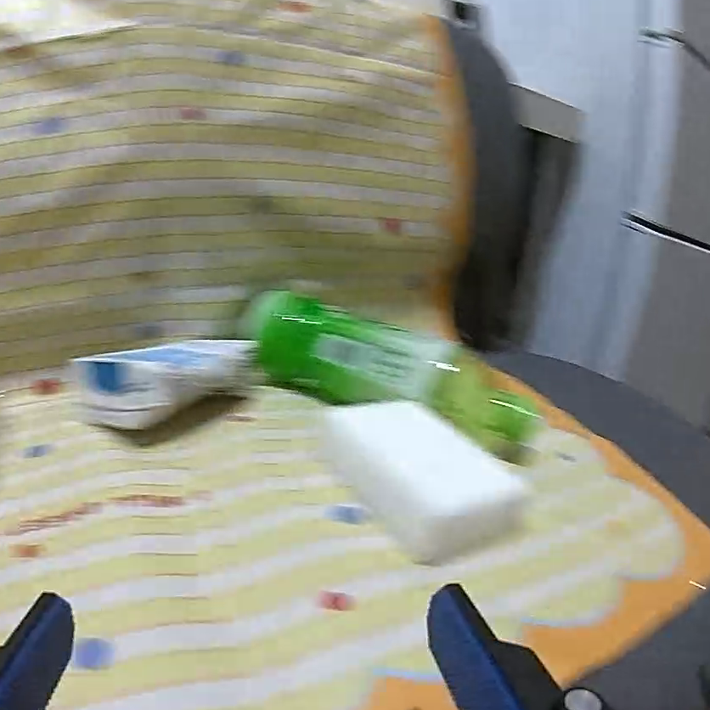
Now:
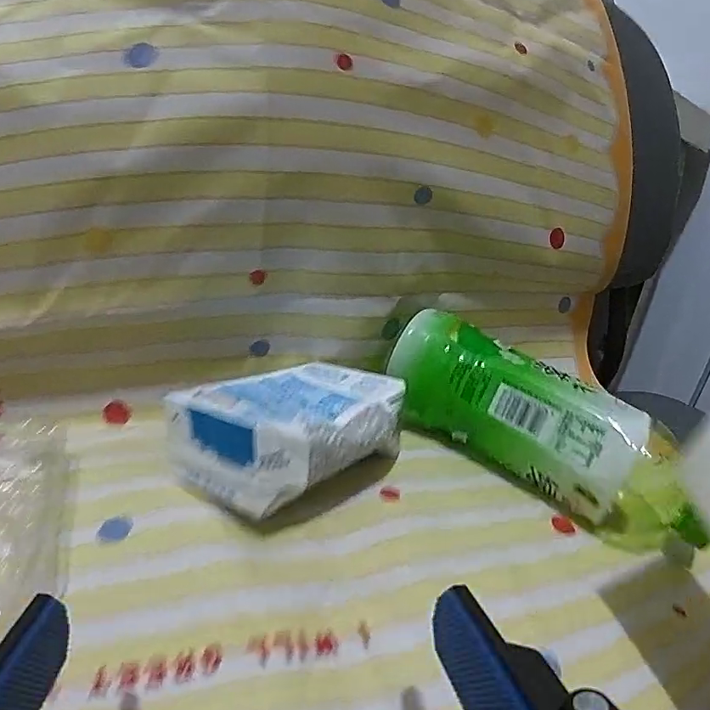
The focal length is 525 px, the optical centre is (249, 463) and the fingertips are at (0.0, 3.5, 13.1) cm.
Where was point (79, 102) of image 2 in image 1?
[13, 160]
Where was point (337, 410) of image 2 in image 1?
[196, 361]
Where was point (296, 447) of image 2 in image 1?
[156, 377]
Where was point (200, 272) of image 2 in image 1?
[98, 275]
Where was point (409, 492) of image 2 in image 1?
[259, 417]
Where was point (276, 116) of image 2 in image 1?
[145, 160]
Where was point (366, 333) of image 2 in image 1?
[229, 313]
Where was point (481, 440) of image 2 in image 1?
[324, 382]
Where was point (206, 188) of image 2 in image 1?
[99, 215]
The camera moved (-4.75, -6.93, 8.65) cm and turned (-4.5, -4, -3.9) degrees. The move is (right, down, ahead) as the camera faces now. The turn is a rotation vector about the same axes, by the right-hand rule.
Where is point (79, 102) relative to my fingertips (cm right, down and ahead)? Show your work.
Match in image 1: (13, 160)
Lens distortion: too large to triangulate
Depth by eye ~ 19.4 cm
Right of the camera ~ -8.0 cm
Down from the camera ~ -17.0 cm
Offset = (right, down, depth) - fingertips = (-8.0, -17.0, 19.4) - (0.0, 3.5, 13.1) = (-8.0, -20.5, 6.3) cm
Is that point where the fingertips would close? no
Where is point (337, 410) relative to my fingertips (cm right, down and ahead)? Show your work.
Match in image 1: (196, 361)
Lens distortion: small
Corrected for the turn = (196, 361) rotated by (4.5, 4, 3.9) degrees = (241, 316)
Shift in x = 241 - 337 = -96 px
Pixels from centre = 241 - 249 = -8 px
Depth = (focal length * move right - pixels from centre * move ahead) / shift = (525 * (-4.75) - (-8) * 8.65) / (-96) = (-2493.75 - (-69.2)) / (-96) = -2424.55 / (-96) = 25.3 cm
Right of the camera = (x - centre x) * depth / focal length = (337 - 249) * 25.3 / 525 = 4.2 cm
Down from the camera = (y - centre y) * depth / focal length = (410 - 463) * 25.3 / 525 = -2.6 cm
Offset = (right, down, depth) - fingertips = (4.2, -2.6, 25.3) - (0.0, 3.5, 13.1) = (4.2, -6.1, 12.2) cm
Is that point where the fingertips would close? no
